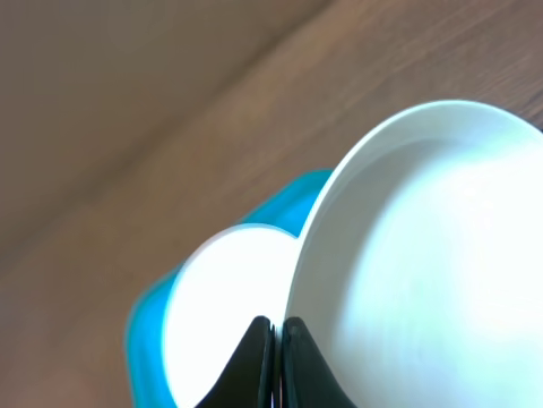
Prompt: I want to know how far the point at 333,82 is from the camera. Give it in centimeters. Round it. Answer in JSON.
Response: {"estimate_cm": 41}

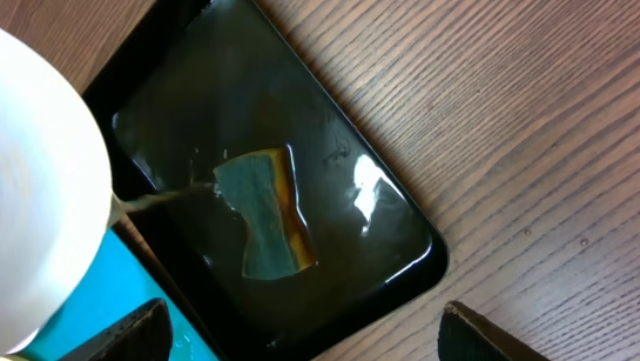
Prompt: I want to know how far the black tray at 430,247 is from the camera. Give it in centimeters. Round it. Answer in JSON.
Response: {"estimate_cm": 27}

